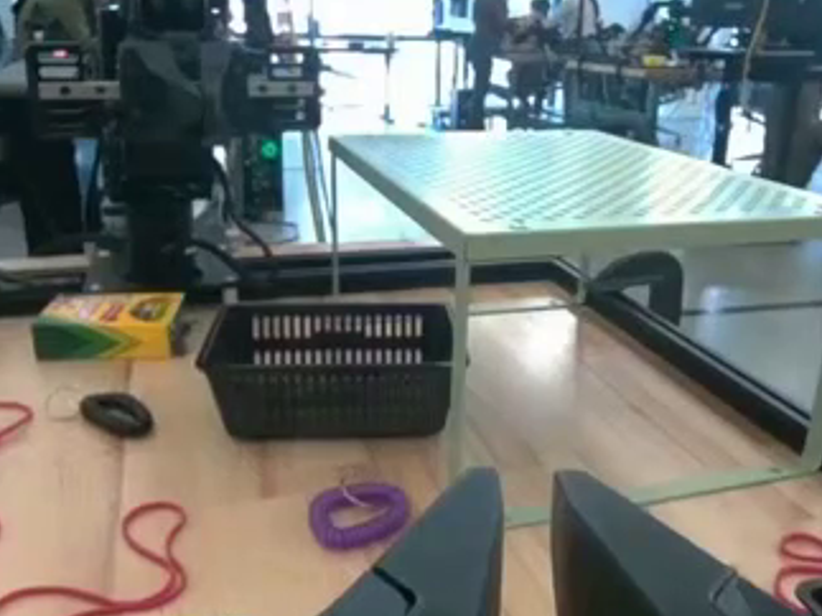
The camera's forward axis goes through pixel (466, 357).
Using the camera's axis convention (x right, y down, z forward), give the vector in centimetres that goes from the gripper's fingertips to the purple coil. [-6.5, 5.2, 32.6]
